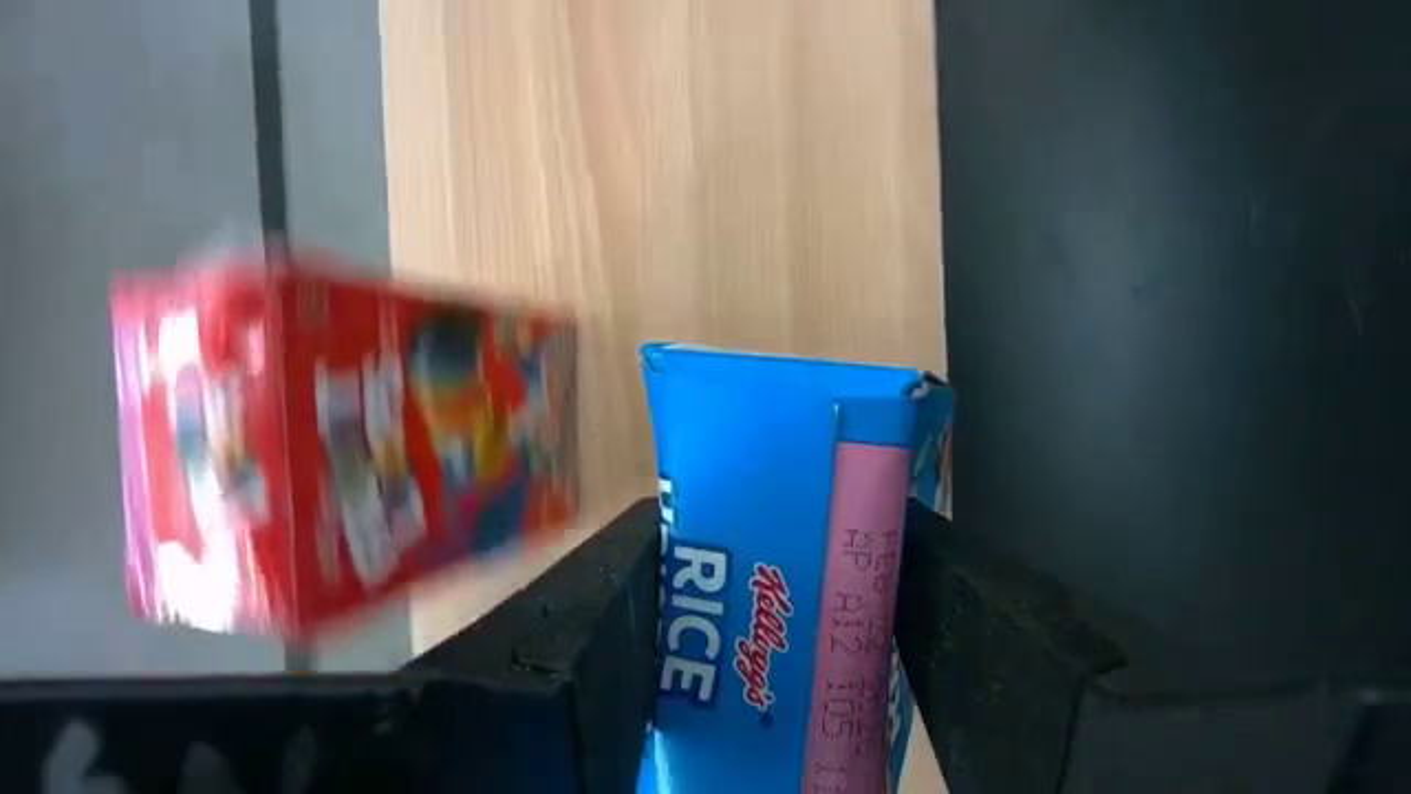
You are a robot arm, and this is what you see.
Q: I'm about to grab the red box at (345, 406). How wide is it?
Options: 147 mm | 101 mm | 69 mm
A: 69 mm
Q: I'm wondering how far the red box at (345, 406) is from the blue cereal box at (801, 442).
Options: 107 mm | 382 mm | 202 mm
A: 107 mm
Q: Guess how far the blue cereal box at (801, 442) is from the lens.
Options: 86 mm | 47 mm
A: 86 mm
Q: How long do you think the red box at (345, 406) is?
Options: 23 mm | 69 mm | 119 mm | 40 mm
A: 119 mm
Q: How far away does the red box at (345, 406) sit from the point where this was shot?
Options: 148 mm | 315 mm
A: 148 mm
